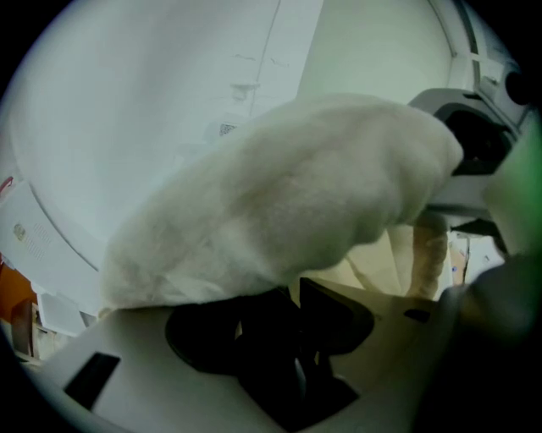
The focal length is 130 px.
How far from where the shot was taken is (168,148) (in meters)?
0.22

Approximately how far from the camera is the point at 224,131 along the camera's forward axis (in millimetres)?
189

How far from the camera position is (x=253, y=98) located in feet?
0.71

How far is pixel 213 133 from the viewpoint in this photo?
0.764 feet

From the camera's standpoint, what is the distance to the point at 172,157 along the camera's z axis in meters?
0.23

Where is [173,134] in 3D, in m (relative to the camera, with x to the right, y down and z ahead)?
(-0.215, -0.181, 0.212)

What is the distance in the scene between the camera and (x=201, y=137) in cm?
23.1

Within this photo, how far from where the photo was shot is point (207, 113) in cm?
21.1

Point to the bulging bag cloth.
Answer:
(288, 195)

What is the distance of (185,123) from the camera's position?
20.8 cm

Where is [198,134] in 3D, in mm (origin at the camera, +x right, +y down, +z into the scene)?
(-156, -178, 227)
